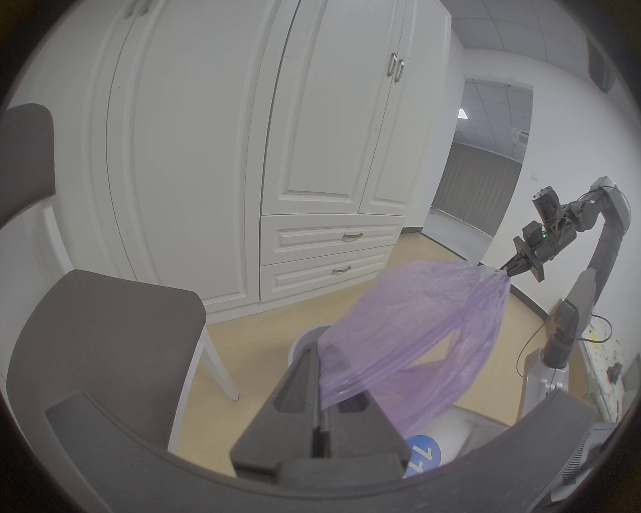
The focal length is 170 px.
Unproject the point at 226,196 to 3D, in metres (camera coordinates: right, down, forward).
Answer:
(-0.245, -0.160, 0.407)

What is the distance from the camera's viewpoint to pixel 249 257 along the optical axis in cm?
54.3

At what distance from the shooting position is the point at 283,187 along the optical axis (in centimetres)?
48.0

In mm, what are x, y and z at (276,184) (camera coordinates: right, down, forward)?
(-125, -207, 462)

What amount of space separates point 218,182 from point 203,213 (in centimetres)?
9.2

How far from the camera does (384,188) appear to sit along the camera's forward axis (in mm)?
706

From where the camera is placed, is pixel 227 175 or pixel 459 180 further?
pixel 459 180

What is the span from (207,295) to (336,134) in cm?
67.7

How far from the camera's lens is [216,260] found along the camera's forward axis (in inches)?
19.03

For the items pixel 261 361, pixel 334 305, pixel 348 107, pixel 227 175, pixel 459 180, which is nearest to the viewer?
pixel 227 175

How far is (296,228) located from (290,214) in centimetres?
5.9

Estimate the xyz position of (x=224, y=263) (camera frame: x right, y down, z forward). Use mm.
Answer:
(-302, 21, 504)

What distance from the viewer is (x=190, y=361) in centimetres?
14.8

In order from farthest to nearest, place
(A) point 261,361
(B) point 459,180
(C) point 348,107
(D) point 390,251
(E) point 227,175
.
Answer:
(B) point 459,180 → (D) point 390,251 → (A) point 261,361 → (C) point 348,107 → (E) point 227,175

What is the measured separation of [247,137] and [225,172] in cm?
10.4

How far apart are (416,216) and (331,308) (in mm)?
1948

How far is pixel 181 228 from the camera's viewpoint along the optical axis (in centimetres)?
37.9

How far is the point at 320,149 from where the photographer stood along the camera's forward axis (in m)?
0.47

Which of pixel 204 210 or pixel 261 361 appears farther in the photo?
pixel 261 361

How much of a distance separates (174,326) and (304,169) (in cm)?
48.7

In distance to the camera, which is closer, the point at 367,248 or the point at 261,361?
the point at 261,361

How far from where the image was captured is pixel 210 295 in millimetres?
532

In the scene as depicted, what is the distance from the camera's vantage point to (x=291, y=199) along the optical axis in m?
0.51
